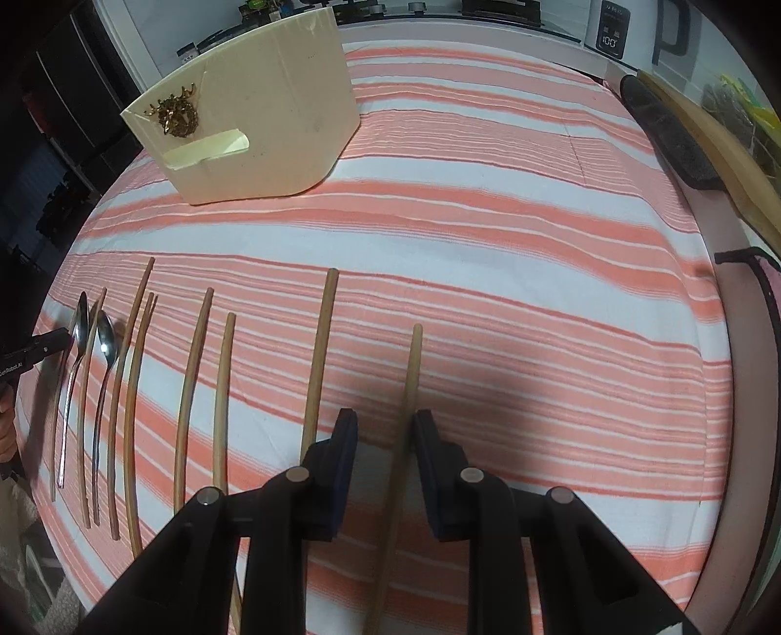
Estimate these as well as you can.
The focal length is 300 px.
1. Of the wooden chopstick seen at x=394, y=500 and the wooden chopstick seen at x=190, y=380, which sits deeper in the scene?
the wooden chopstick seen at x=190, y=380
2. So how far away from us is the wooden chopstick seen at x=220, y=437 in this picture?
about 13.5 centimeters
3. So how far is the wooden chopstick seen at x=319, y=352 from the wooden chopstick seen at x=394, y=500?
about 7.7 centimeters
